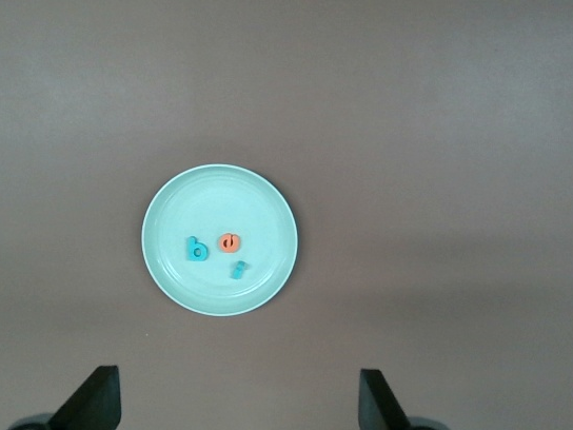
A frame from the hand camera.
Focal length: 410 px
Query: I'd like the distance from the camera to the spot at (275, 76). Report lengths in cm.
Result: 51.0 centimetres
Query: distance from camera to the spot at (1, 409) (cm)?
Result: 57.0 centimetres
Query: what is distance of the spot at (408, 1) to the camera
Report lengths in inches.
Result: 19.8 inches
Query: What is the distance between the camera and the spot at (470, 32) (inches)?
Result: 20.0 inches
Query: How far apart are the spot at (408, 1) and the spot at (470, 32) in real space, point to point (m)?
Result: 0.085 metres
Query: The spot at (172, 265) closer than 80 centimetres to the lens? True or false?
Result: true
